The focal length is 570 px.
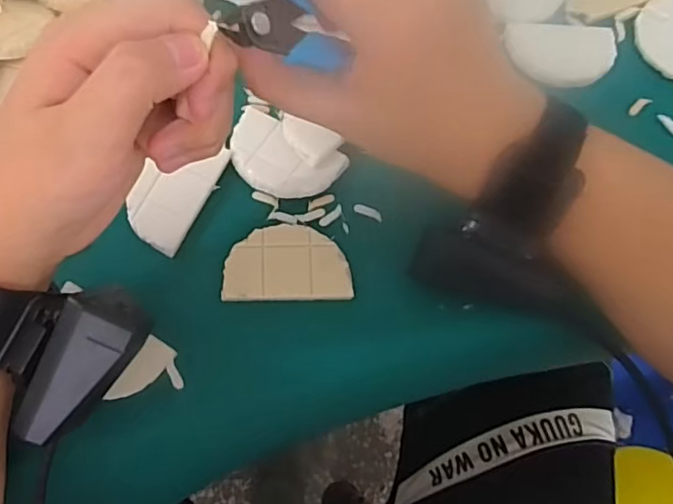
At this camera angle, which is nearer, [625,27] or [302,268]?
[302,268]

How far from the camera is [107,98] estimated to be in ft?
0.562

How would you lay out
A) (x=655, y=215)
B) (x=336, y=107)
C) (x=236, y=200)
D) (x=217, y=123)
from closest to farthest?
1. (x=217, y=123)
2. (x=336, y=107)
3. (x=655, y=215)
4. (x=236, y=200)

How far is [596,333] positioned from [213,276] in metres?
0.200

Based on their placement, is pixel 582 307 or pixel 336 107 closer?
pixel 336 107

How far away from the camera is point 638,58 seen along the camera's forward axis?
1.263 ft

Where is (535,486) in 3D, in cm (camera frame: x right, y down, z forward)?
(18.9, 22.7, 56.5)

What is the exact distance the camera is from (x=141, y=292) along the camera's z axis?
0.967ft

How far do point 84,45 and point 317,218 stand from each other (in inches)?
6.47

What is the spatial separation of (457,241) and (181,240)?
14.6 centimetres

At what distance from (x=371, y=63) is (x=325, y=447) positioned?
0.868 metres

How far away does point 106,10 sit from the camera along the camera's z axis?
18.7 centimetres

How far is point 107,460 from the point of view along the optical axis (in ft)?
0.895

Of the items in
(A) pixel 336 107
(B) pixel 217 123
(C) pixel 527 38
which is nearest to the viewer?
(B) pixel 217 123

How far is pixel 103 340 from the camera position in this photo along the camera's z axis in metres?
0.218

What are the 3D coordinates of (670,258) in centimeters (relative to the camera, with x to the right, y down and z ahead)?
(15.0, 0.3, 27.5)

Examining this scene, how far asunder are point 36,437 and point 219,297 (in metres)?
0.112

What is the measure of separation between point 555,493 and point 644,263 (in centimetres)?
35.8

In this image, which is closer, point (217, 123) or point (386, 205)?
point (217, 123)

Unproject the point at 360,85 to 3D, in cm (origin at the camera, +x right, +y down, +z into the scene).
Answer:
(0.8, -6.7, 23.2)

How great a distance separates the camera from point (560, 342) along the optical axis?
0.309 metres

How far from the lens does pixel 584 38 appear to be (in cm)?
38.6

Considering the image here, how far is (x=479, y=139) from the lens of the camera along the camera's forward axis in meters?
0.253
